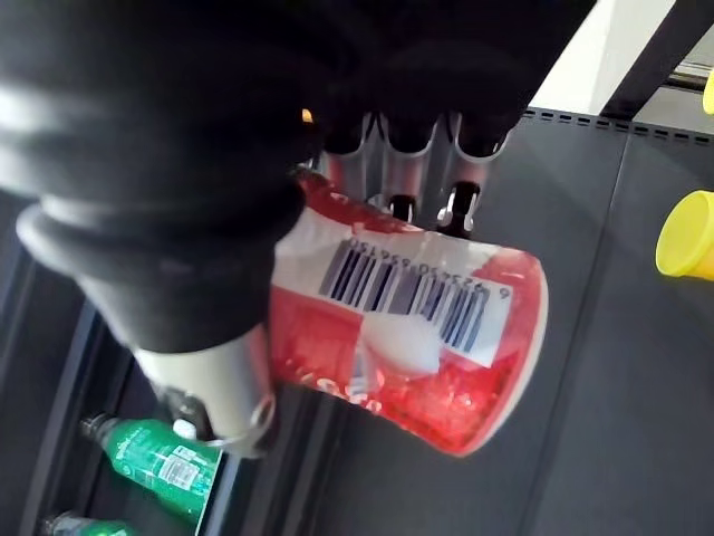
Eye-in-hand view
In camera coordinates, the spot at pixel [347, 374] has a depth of 4 inches.
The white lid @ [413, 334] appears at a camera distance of 4 inches.
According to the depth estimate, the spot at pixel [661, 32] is 12 inches from the camera.
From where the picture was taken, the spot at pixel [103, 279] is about 2 inches away.
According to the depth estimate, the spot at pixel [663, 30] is 12 inches from the camera.
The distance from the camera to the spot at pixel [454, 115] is 4 inches.
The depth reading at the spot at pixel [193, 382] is 3 inches.
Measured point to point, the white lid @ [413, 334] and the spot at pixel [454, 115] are 3 inches apart.
